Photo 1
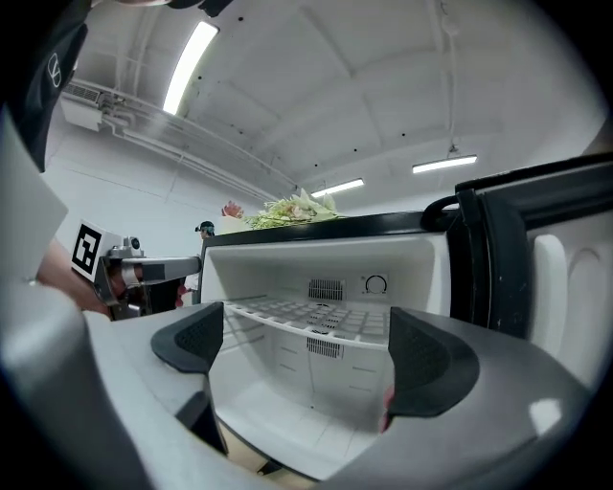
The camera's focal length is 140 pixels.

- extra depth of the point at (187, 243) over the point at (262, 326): 1.96 m
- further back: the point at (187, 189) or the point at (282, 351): the point at (187, 189)
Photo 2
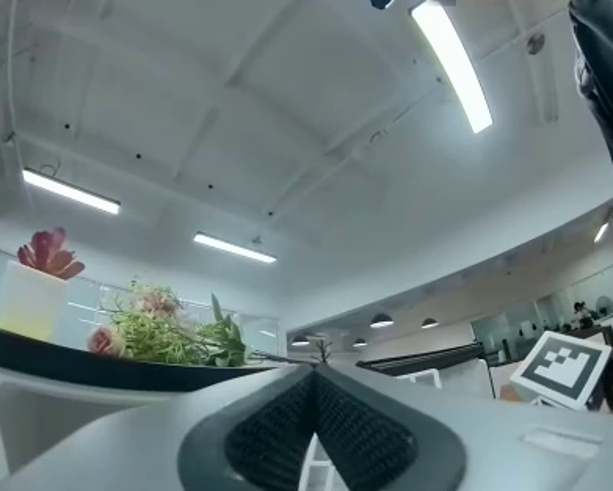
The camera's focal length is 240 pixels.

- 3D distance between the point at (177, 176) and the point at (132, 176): 0.70 m
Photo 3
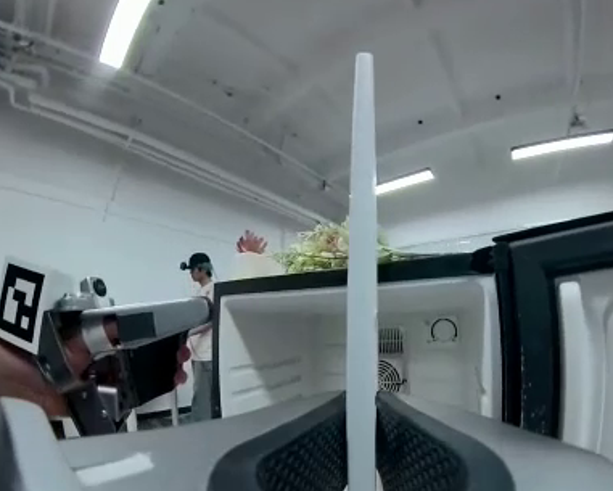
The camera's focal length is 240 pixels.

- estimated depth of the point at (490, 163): 3.55 m
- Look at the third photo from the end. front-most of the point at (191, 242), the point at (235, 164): the point at (191, 242)
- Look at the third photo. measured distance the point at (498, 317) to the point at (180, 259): 3.43 m
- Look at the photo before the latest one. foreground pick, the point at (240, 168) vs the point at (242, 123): the point at (242, 123)
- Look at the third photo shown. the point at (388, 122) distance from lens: 3.40 m
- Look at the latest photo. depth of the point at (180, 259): 3.10 m
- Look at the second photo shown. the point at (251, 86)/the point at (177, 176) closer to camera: the point at (251, 86)
